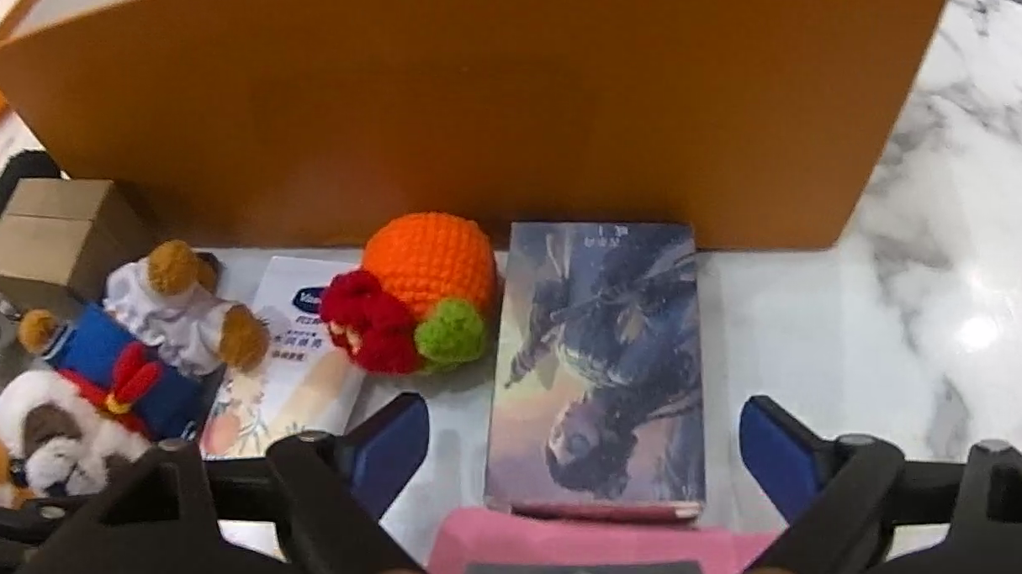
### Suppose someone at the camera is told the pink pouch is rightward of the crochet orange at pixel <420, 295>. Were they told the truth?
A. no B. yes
B

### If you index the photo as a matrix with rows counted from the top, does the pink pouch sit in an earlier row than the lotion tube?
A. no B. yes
A

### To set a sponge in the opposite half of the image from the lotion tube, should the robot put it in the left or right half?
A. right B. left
A

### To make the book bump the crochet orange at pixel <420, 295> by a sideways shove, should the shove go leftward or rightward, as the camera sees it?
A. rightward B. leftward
B

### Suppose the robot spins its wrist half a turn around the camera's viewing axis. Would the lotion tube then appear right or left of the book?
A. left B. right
B

